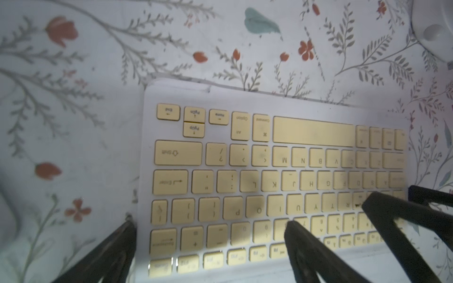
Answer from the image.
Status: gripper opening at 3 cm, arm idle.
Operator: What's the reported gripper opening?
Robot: The gripper opening is reported as 3 cm.
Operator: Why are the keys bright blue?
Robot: The keys aren't blue; they are a yellowish tan.
Operator: distance from camera to the yellow keypad at (269, 176)? Write numbers in words.
Robot: eleven centimetres
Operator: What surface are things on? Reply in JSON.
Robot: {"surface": "white cloth or covering with a leaf and flower print"}
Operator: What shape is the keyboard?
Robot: A rectangle
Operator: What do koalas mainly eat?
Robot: Eucalyptus leaves
Operator: lateral delta fingertips to the yellow keypad at (269, 176)
Write numbers in words.
Robot: four centimetres to the right
